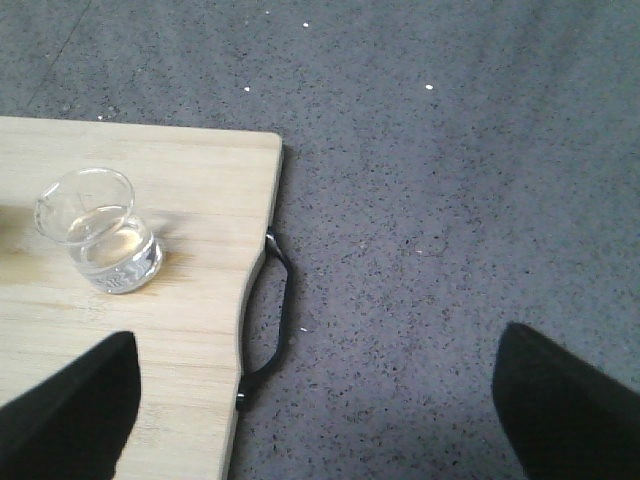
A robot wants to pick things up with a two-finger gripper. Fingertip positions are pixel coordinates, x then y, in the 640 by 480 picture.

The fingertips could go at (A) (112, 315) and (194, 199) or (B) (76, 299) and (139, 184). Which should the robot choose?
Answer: B

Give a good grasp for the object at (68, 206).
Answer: [[42, 270], [162, 201]]

